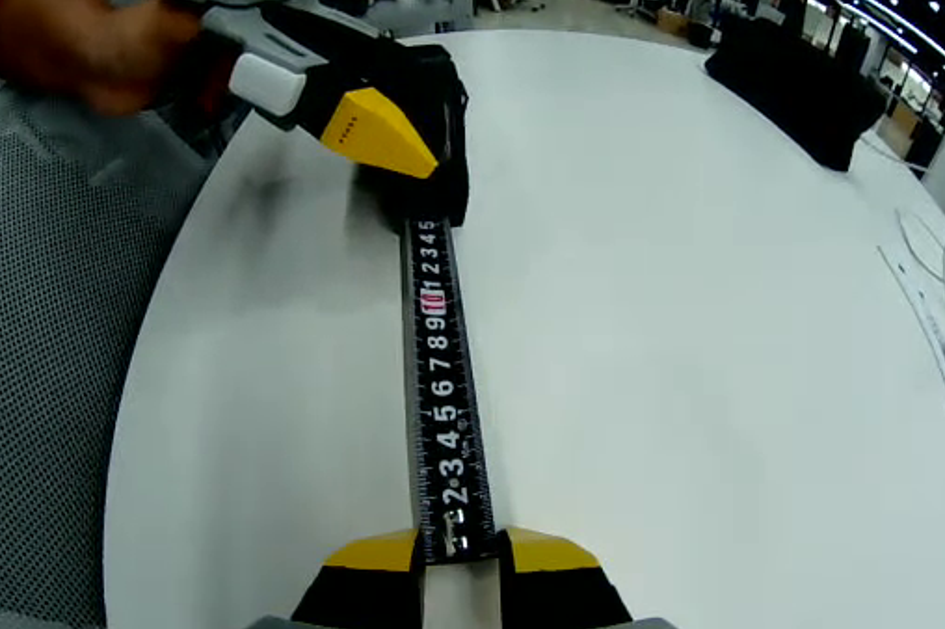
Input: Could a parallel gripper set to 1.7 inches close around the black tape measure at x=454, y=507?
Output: Yes.
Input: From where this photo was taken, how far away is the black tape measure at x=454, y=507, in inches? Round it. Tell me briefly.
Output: 5 inches from the camera.
